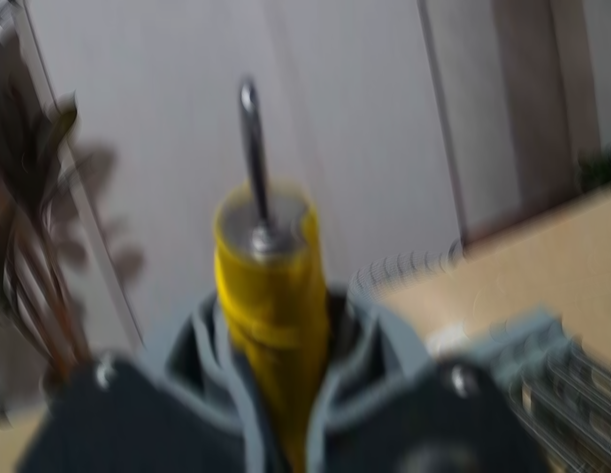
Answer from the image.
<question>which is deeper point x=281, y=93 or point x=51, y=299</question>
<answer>Point x=281, y=93</answer>
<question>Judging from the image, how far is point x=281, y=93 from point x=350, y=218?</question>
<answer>53cm</answer>
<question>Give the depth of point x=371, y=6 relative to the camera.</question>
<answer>149cm</answer>
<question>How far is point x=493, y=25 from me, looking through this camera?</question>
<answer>185cm</answer>
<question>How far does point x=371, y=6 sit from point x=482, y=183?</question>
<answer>98cm</answer>
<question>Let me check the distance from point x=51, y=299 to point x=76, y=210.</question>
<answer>28cm</answer>
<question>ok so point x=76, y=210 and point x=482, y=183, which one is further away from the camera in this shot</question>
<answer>Point x=482, y=183</answer>
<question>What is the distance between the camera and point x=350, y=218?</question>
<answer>172cm</answer>
